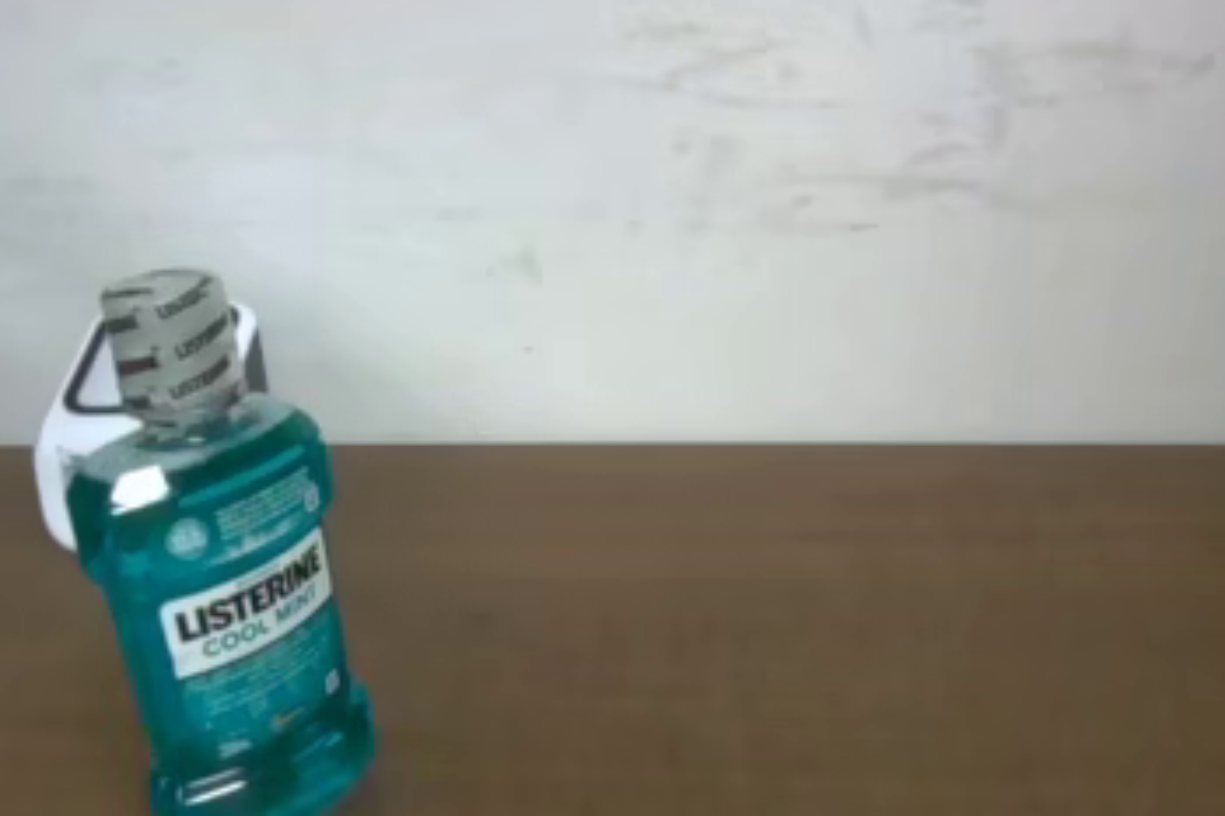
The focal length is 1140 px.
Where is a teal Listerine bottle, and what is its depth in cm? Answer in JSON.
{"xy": [204, 495], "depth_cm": 31.5}
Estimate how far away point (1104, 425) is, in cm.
60.5
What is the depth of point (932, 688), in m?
0.418
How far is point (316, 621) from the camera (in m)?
0.357
